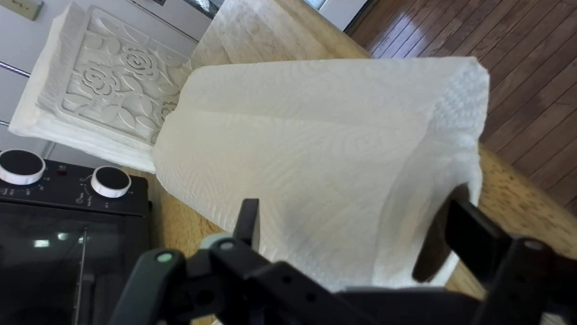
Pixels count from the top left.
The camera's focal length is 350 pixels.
(1) Tell me how far into the scene the spot at (71, 311) sits, measured from the camera. (in centimetres) Number only.
Solution: 31.3
(2) What's the depth to the spot at (233, 269)? (in centimetres) Number only.
Solution: 10.2
(3) Depth to the spot at (561, 127), please. (in centimetres) Number only.
Solution: 106.6
(4) Distance from the spot at (233, 269) to the spot at (71, 311)? (in centimetres) Number only.
Solution: 29.6
(5) Measure the spot at (0, 205) to the spot at (474, 54), straight line. (in centimetres) Number only.
Solution: 150.8
(6) What's the range from the camera to the spot at (474, 54)? (in centimetres) Number only.
Solution: 136.4
(7) Does the spot at (47, 19) or the spot at (0, 205) sit farther from the camera?
Solution: spot at (47, 19)
(8) What's the distance to the spot at (79, 290) from the camera position? (in centimetres) Number only.
Solution: 33.3
